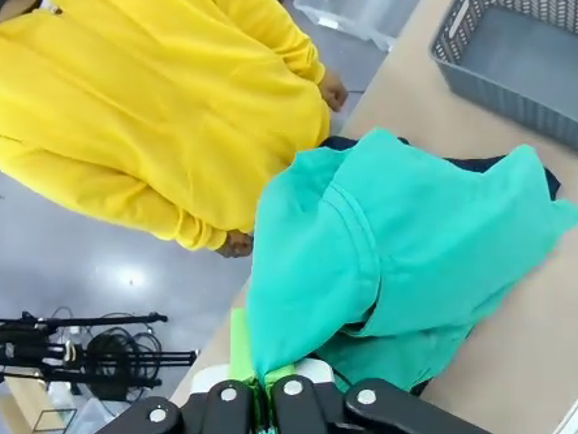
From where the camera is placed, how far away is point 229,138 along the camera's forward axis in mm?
822

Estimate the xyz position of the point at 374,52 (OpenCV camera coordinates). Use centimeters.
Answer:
(36.3, -68.5, 187.3)

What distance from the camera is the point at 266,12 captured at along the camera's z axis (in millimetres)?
810

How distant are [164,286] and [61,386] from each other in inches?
31.94

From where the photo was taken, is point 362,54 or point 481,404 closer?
point 481,404

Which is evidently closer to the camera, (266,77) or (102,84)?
(102,84)

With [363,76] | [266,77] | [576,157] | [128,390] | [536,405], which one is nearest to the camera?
[536,405]

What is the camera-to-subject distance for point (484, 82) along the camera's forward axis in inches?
25.97

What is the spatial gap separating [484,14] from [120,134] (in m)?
0.68

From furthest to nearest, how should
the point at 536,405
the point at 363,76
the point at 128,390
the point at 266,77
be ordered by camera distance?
the point at 128,390, the point at 363,76, the point at 266,77, the point at 536,405

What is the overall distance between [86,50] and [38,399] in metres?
1.99

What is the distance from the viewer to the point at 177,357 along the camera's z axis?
5.712ft

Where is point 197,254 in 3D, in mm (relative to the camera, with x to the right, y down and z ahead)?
(-403, 168, 2040)

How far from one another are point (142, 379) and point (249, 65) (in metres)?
1.63

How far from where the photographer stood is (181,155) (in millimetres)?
780

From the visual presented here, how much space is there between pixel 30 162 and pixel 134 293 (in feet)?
5.32

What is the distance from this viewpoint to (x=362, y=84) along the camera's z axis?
6.132 ft

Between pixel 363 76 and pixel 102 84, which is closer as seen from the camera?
pixel 102 84

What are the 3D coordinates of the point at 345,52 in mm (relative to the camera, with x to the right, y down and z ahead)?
(248, -704, 1935)

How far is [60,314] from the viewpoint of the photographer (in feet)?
7.88

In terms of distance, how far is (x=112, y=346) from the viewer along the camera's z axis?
7.020 ft

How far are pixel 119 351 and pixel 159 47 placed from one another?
5.976ft

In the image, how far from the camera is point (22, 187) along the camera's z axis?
9.401 ft
